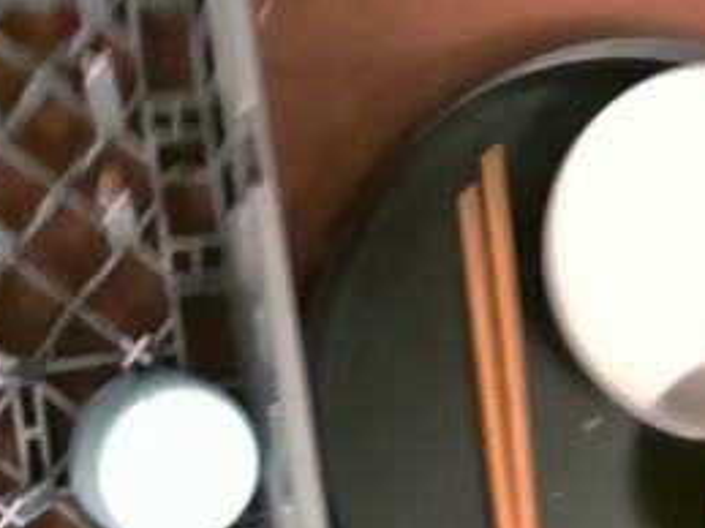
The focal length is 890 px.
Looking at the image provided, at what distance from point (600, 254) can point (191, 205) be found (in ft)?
0.667

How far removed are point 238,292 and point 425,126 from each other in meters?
0.126

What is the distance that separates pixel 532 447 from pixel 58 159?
26.4cm

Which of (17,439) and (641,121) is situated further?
(641,121)

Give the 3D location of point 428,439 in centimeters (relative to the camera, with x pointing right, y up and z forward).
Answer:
(3.6, -8.5, 42.4)

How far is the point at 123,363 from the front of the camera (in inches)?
15.44

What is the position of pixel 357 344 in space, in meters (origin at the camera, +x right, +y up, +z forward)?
(0.002, -0.039, 0.423)

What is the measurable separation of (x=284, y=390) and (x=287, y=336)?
0.78 inches

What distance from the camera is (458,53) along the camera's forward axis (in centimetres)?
45.9

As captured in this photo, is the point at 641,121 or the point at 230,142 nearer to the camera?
the point at 230,142

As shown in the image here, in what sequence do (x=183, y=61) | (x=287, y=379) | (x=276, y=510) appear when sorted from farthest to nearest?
(x=183, y=61)
(x=276, y=510)
(x=287, y=379)

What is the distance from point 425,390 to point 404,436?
0.081 feet

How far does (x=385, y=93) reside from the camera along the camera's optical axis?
17.64 inches

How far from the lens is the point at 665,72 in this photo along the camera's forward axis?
45.6 centimetres

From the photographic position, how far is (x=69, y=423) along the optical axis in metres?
0.387

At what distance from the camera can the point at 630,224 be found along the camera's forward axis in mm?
456

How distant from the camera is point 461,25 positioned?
46.1 cm

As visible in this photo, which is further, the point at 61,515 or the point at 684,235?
the point at 684,235

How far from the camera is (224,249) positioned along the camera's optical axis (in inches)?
15.67

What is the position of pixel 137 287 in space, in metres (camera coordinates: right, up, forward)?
(-0.099, -0.011, 0.401)

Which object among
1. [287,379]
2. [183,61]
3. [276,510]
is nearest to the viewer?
[287,379]

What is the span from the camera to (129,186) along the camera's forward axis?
0.407 meters

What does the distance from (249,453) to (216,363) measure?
97 millimetres
